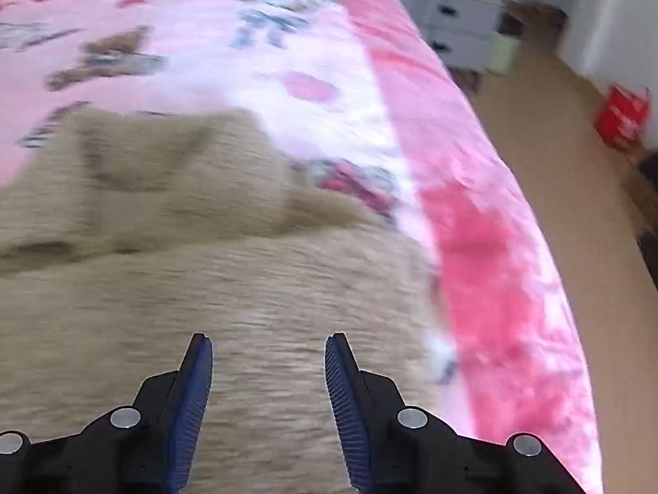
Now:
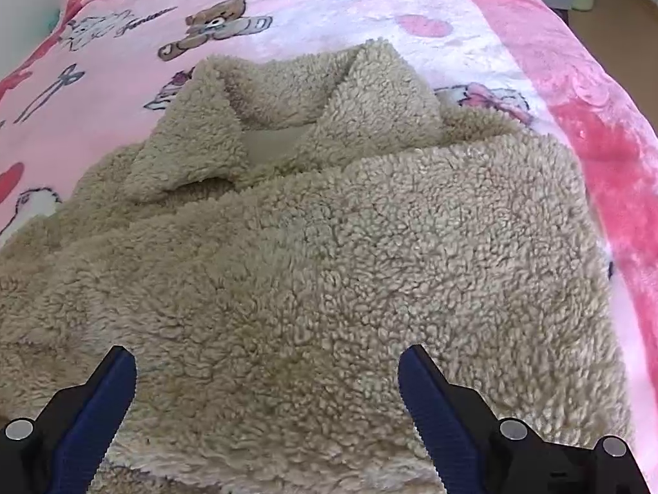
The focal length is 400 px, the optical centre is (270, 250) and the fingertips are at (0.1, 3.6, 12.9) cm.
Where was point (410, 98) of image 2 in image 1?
[255, 178]
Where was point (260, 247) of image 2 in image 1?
[76, 331]
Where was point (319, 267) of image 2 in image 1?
[125, 358]
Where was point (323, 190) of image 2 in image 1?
[143, 276]
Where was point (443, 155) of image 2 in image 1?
[268, 243]
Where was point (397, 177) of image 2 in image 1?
[216, 266]
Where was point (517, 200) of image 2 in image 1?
[341, 292]
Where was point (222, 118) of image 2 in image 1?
[73, 179]
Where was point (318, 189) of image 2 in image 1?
[138, 274]
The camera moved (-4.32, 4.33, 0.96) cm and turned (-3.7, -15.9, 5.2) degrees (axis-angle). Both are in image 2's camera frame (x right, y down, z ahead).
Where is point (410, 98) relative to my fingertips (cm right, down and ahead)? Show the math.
Match in image 1: (255, 178)
Lens distortion: too large to triangulate
Depth: about 29.7 cm
Right of the camera: about 11.5 cm
Down from the camera: about -12.5 cm
From the fingertips = (right, down, depth) - fingertips = (11.5, -12.5, 29.7) - (0.1, 3.6, 12.9) = (11.4, -16.1, 16.8) cm
If I closed now, would that point be between the fingertips? no
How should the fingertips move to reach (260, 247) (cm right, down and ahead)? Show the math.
Match in image 1: (76, 331)
Lens distortion: too large to triangulate
Depth: about 23.8 cm
Right of the camera = (x - centre x) * depth / focal length = (260 - 270) * 23.8 / 400 = -0.6 cm
Down from the camera = (y - centre y) * depth / focal length = (247 - 250) * 23.8 / 400 = -0.2 cm
From the fingertips = (right, down, depth) - fingertips = (-0.6, -0.2, 23.8) - (0.1, 3.6, 12.9) = (-0.7, -3.8, 10.9) cm
If I closed now, would that point be between the fingertips? no
